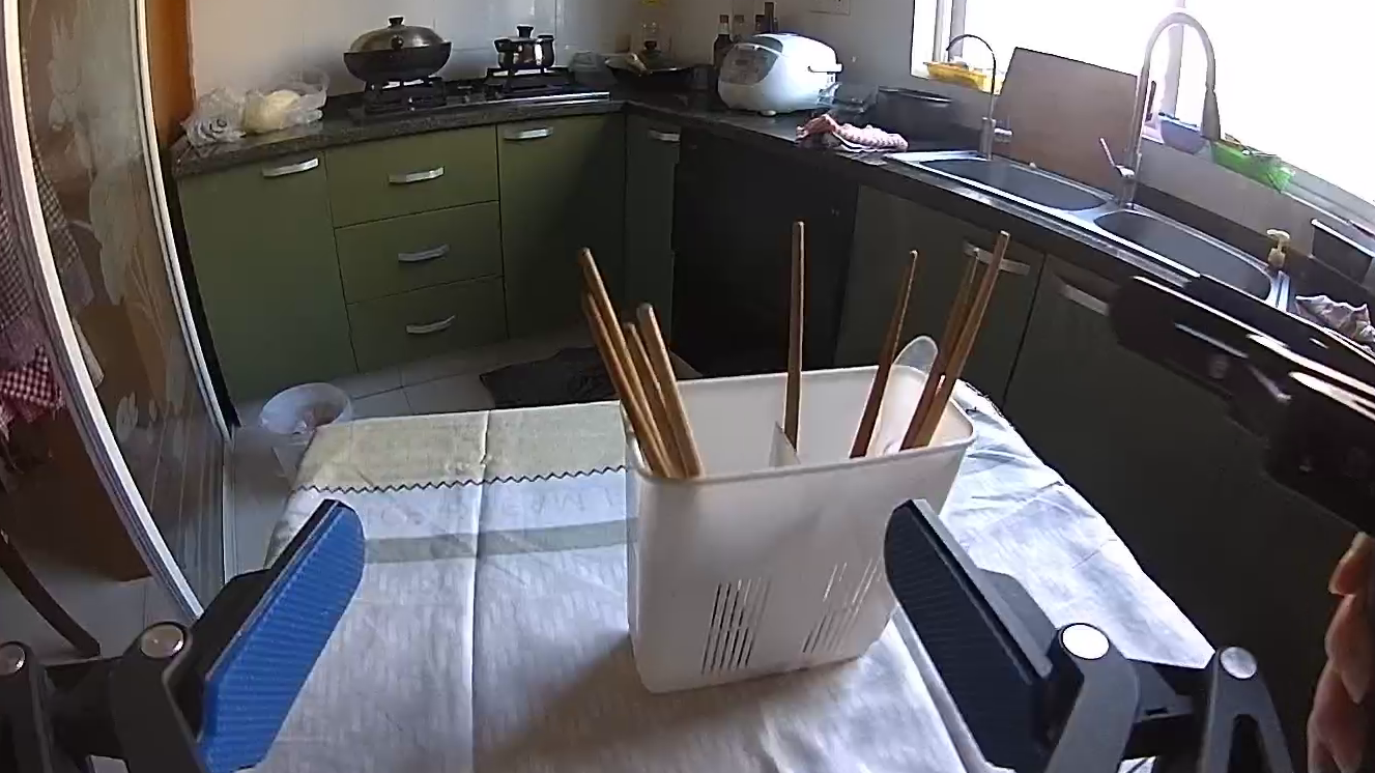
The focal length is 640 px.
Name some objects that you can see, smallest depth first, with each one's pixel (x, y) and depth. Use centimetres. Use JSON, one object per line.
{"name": "metal sink", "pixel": [1044, 190], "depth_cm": 108.8}
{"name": "wooden cutting board", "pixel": [1057, 110], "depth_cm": 112.9}
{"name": "white trash bin", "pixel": [290, 418], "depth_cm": 142.3}
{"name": "white rice cooker", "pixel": [768, 74], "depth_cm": 148.3}
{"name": "small cooking pot", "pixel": [397, 52], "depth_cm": 156.2}
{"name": "small cooking pot", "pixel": [526, 51], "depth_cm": 183.2}
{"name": "black gas stove", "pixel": [494, 87], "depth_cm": 184.1}

